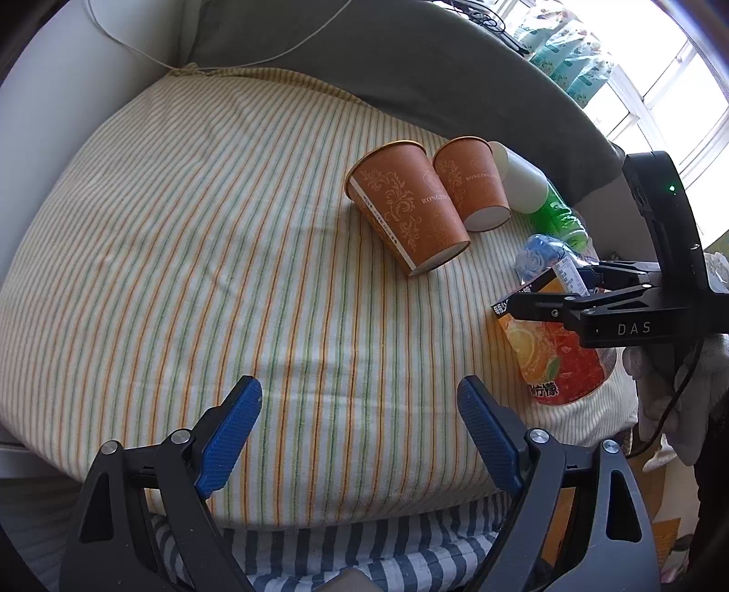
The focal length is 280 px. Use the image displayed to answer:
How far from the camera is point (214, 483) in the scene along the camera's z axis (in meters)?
0.061

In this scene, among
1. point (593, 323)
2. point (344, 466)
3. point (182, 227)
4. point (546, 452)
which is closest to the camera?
point (546, 452)

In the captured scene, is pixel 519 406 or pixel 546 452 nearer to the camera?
pixel 546 452

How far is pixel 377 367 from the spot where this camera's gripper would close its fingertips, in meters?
0.041

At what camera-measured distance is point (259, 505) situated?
11.4 centimetres

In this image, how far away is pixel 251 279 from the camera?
0.167 meters

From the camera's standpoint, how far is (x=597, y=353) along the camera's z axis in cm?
13.3

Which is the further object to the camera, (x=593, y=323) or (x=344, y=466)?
(x=344, y=466)

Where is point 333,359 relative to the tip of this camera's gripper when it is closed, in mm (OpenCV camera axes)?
(-15, -1, 31)

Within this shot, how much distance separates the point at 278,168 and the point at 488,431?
240 millimetres

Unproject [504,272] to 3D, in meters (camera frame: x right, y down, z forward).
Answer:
(0.150, -0.031, 0.261)

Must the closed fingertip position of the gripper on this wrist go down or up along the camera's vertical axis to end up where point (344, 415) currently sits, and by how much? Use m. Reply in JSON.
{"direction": "down", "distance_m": 0.029}

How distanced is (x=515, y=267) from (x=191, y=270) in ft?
0.963

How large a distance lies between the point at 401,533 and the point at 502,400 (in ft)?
0.489

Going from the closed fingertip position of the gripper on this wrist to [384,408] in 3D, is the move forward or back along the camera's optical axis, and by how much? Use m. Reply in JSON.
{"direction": "forward", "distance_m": 0.029}

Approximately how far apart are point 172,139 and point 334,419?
28.5 centimetres

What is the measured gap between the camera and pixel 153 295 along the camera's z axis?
138 mm

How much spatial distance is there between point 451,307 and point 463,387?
0.372 feet

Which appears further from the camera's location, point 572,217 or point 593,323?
point 572,217

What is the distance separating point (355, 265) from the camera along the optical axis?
0.198 meters

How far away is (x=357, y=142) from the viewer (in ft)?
0.902

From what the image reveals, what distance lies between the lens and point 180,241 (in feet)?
0.520

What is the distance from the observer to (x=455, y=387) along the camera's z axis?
0.599 ft

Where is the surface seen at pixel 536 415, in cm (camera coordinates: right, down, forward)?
(15.4, 9.9, 19.4)

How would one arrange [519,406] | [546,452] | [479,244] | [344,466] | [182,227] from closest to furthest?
1. [546,452]
2. [344,466]
3. [182,227]
4. [519,406]
5. [479,244]

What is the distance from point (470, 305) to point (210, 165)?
0.823ft

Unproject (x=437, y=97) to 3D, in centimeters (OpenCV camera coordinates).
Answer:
(12.3, -32.3, 34.3)
